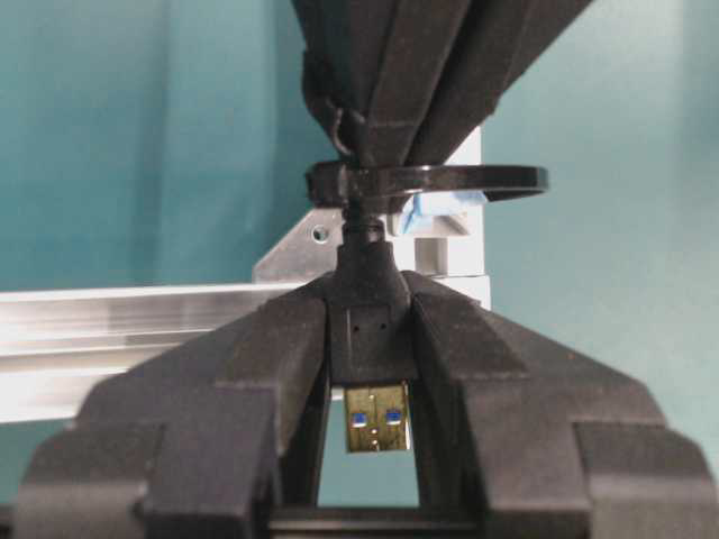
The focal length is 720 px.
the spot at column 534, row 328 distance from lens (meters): 0.13
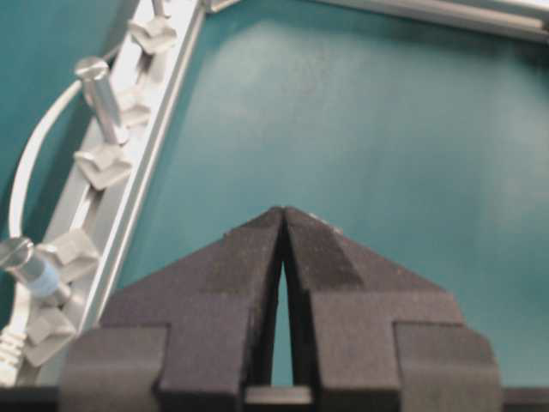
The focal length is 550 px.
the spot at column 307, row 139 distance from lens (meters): 0.30
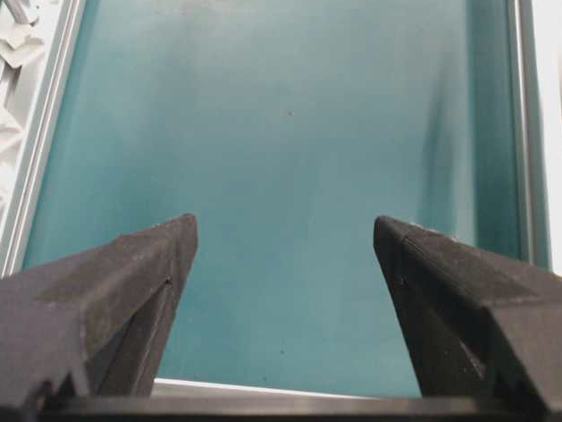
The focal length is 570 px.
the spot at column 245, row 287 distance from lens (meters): 0.27
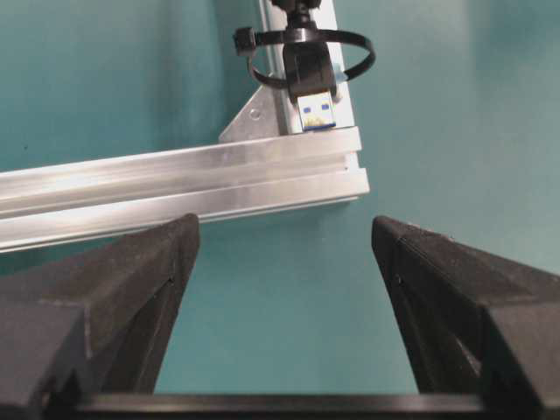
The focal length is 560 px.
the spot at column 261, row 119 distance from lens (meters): 0.24
